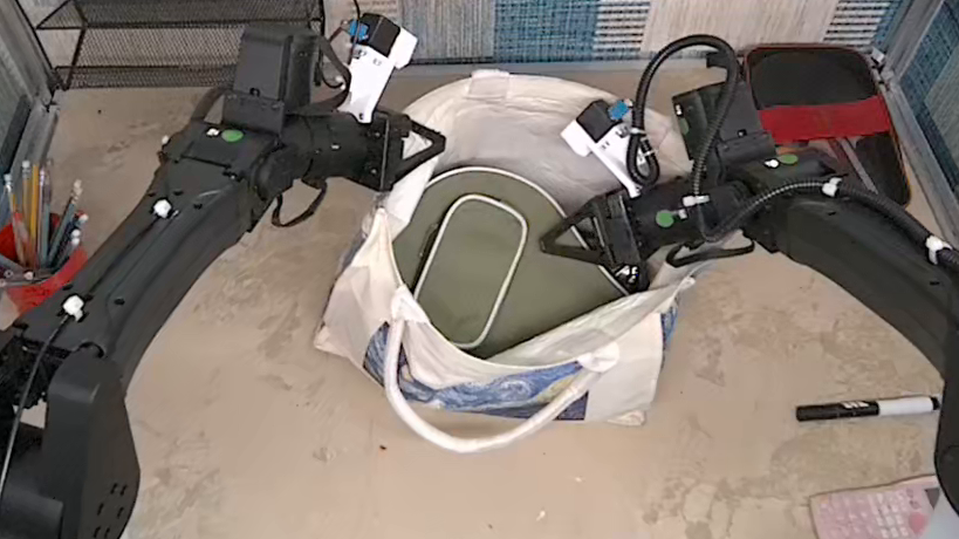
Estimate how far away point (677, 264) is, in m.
0.78
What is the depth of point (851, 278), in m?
0.60
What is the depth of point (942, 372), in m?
0.53
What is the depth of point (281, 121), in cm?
68.1
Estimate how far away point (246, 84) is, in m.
0.68
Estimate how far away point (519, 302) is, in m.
0.84
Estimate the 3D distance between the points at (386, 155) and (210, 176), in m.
0.18
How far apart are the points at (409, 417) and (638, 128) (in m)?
0.33
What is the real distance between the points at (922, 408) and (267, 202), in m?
0.71
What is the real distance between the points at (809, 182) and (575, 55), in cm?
63.5
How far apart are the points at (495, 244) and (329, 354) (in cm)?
24.3
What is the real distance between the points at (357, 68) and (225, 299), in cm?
37.9
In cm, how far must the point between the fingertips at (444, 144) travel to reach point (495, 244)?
10.6
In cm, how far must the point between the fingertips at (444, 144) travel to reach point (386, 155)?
10.8
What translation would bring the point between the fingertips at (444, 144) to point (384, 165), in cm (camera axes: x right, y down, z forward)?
-5.1, 1.9, -9.5
